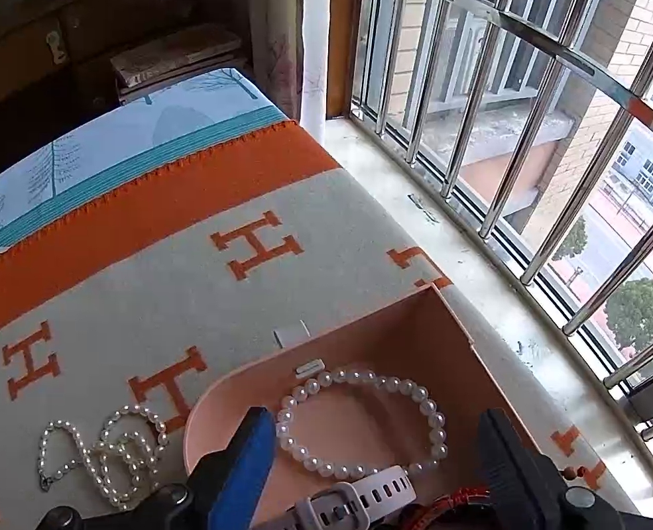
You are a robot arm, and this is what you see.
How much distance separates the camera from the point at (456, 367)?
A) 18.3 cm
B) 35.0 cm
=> A) 18.3 cm
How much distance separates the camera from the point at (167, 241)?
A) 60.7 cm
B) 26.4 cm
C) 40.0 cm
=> B) 26.4 cm
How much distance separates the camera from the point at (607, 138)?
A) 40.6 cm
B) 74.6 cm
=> A) 40.6 cm
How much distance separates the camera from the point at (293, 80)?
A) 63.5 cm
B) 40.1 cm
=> A) 63.5 cm
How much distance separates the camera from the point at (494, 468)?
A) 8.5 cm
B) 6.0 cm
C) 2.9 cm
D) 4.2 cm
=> A) 8.5 cm
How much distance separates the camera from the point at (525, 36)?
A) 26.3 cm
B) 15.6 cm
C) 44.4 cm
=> C) 44.4 cm
